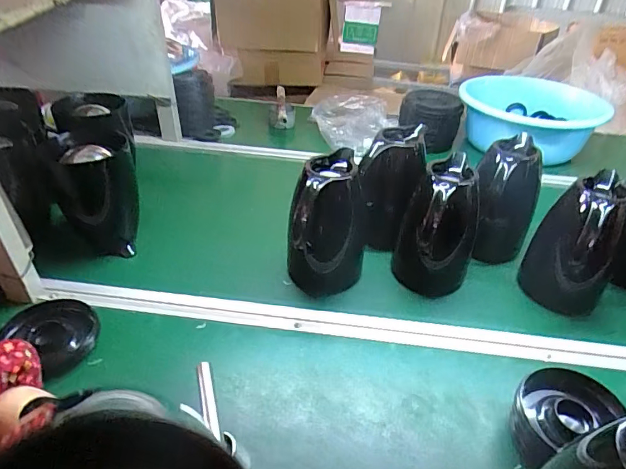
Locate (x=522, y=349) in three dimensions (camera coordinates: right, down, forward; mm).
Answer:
(305, 168, 625)

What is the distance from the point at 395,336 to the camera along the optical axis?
640mm

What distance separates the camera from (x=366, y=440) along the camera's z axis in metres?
0.512

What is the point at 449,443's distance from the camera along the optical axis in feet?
1.675

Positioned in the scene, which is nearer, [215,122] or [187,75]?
[187,75]

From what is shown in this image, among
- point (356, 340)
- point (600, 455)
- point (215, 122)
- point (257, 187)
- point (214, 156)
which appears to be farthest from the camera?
point (215, 122)

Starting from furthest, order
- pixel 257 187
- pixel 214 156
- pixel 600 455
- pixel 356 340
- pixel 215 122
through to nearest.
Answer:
pixel 215 122 → pixel 214 156 → pixel 257 187 → pixel 356 340 → pixel 600 455

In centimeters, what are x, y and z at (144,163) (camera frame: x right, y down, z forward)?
(-39.3, -16.5, 104.0)

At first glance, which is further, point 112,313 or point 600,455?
point 112,313

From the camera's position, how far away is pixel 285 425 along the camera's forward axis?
52.3cm

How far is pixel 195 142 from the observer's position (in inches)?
43.45

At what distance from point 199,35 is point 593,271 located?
2575 millimetres

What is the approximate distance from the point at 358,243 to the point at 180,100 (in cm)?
66.2

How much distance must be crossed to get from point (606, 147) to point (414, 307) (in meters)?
1.023

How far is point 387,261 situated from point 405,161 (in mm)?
183

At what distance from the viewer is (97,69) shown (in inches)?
39.56

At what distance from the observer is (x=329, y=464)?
0.492 metres

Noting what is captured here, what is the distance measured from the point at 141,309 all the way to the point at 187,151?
0.544m

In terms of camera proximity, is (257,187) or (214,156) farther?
(214,156)

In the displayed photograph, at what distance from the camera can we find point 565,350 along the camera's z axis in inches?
24.58

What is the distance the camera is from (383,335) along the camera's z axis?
0.640m

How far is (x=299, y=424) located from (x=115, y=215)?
17.50 inches

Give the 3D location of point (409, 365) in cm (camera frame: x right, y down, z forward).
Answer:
(13.4, 18.2, 60.1)
